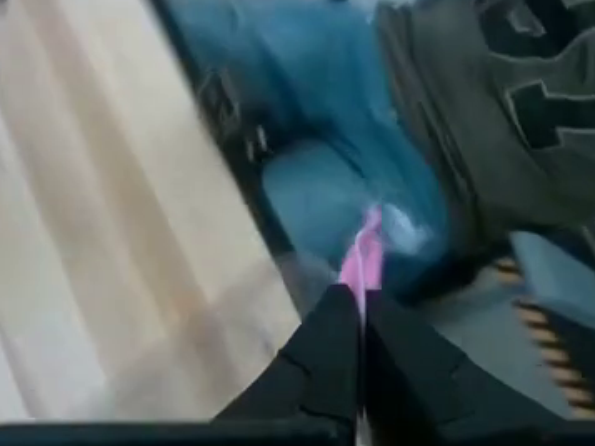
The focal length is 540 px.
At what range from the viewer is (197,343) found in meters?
0.368

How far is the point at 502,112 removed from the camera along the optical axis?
0.701 meters

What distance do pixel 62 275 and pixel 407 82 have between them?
545 millimetres

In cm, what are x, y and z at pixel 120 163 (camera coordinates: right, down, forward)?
(-12.9, -4.3, 39.6)

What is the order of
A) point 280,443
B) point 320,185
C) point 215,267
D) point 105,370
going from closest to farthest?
point 280,443 → point 105,370 → point 215,267 → point 320,185

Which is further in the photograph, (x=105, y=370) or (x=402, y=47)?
(x=402, y=47)

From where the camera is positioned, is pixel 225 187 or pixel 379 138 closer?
pixel 225 187

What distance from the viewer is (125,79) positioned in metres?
0.425

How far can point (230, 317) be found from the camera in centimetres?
38.6

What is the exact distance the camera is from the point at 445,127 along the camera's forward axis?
2.389 ft

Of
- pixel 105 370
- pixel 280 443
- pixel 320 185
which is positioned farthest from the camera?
pixel 320 185

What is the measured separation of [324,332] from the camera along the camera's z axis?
0.276ft

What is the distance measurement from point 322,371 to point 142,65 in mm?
415

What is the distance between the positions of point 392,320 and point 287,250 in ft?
1.106

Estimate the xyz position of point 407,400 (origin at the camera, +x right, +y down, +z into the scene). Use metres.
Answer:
(0.014, 0.023, 0.069)

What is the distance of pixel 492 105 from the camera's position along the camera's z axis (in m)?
0.705

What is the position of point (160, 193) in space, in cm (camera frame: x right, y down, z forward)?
(-10.1, -2.2, 40.0)

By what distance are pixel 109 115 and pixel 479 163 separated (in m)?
0.501

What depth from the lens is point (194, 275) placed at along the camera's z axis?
387 mm

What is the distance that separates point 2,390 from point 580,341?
162.2 centimetres

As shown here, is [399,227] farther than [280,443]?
Yes

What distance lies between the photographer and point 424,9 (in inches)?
30.40

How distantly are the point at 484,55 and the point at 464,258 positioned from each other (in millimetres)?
291
